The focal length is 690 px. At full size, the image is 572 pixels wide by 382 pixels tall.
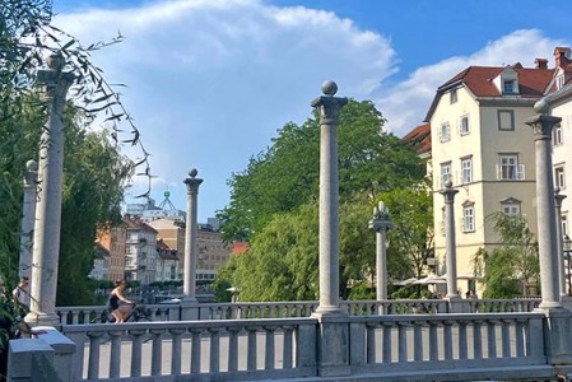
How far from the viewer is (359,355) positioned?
8.64 metres

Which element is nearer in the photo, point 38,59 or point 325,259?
point 38,59

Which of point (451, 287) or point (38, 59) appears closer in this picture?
point (38, 59)

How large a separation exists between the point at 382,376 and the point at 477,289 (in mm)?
34579

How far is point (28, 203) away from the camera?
10115 millimetres

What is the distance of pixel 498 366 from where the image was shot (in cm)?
907

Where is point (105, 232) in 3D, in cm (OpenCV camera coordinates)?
(-981, 224, 3886)

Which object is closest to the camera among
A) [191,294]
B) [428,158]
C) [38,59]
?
[38,59]

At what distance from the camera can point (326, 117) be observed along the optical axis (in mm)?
9311

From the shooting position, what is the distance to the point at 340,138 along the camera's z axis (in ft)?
146

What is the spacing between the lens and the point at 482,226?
4319cm

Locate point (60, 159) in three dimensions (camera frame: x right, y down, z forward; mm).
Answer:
(-2992, -424, 9511)

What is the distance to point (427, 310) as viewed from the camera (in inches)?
721

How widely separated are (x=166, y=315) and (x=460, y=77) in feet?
117

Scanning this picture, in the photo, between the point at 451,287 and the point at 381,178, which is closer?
the point at 451,287

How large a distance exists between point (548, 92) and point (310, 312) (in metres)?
34.4

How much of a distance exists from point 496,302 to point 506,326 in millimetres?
8400

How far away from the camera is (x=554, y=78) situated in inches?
1785

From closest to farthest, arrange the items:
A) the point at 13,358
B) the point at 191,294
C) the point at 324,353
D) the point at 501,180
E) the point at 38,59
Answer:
the point at 38,59 < the point at 13,358 < the point at 324,353 < the point at 191,294 < the point at 501,180

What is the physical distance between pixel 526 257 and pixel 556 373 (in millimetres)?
27389

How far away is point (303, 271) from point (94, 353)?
85.0 ft

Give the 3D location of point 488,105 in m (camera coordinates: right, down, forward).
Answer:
(13.21, -5.60, 43.92)

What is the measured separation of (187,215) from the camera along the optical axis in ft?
52.0
